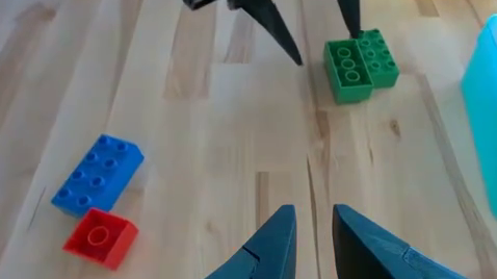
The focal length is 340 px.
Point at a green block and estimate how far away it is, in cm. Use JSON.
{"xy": [349, 78], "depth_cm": 31.8}
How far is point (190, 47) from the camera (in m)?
0.354
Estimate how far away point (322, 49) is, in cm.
36.2
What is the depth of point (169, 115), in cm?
30.6
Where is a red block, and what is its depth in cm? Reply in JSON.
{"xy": [100, 241], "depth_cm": 22.8}
